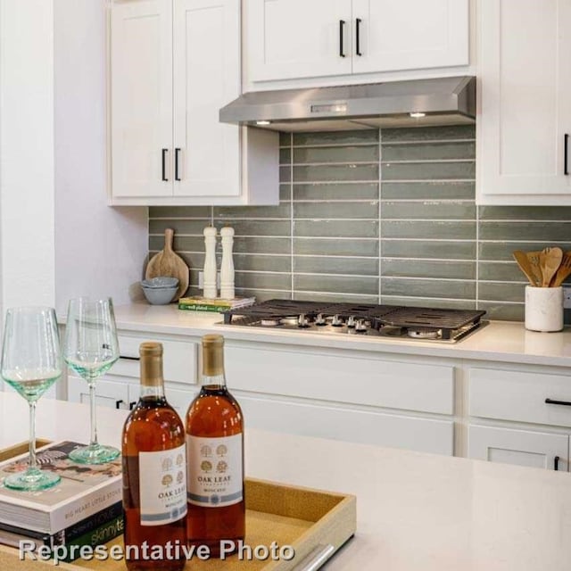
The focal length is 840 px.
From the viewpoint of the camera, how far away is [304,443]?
1549 millimetres

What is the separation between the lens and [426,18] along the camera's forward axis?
281 centimetres

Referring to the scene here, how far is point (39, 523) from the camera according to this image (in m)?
0.99

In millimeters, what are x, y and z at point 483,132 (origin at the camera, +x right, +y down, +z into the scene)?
(655, -507, 2775)

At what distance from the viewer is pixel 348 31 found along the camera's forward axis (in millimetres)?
2945

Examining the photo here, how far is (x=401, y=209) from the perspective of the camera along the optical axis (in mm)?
3295

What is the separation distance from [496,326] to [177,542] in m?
2.26

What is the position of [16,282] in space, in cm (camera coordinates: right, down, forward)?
(-109, -1, 340)

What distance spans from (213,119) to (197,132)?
90mm

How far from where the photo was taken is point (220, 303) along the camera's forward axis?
3.37 meters

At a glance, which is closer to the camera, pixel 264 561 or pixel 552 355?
pixel 264 561

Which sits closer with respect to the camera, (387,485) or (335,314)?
(387,485)

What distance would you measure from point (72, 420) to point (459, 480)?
2.70 ft

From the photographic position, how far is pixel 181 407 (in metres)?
3.04

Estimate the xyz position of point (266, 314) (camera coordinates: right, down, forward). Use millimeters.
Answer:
(-70, 106, 3066)

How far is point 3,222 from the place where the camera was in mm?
3463

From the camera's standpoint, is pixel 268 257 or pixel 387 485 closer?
pixel 387 485

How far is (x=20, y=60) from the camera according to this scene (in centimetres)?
336

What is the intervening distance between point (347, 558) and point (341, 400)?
5.55 ft

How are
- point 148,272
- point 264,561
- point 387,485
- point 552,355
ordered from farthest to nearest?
point 148,272 > point 552,355 > point 387,485 > point 264,561

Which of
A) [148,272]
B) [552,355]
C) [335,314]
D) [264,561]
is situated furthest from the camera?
[148,272]

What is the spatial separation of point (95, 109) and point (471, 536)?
2.78m

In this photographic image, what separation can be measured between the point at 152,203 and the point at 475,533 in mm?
2553
